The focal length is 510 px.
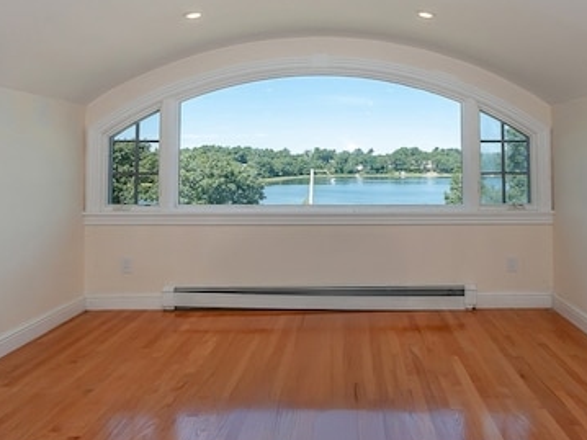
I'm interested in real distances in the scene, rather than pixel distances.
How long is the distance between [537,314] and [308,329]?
1.91 m

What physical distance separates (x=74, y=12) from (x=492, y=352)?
10.6 feet

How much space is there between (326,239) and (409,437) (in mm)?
2298

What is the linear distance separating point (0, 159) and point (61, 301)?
1.33 m

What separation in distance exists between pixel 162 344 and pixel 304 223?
1508 millimetres

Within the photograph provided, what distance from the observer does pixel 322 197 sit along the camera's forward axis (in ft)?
15.4

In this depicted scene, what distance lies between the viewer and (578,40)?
2702 mm

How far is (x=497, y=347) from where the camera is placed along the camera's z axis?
3.45 metres

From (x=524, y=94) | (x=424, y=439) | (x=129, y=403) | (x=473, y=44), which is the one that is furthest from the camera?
(x=524, y=94)

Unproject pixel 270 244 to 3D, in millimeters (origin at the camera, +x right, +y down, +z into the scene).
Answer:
(-185, 206, 4567)

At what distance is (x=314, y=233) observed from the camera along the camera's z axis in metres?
4.53

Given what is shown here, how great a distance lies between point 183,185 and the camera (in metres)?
4.77

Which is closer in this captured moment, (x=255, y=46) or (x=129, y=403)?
(x=129, y=403)

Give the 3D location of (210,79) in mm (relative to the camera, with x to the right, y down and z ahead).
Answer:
(-722, -1243, 4546)

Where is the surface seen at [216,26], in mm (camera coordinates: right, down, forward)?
(-552, -1409, 3729)

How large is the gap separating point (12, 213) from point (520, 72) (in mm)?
3849

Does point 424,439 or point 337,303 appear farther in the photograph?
point 337,303

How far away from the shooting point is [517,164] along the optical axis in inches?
176

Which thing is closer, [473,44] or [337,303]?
[473,44]

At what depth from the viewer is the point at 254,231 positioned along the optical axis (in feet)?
15.0

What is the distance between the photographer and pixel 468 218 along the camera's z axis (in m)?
4.38

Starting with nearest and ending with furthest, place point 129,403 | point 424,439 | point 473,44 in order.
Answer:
1. point 424,439
2. point 129,403
3. point 473,44

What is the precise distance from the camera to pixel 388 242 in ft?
14.7
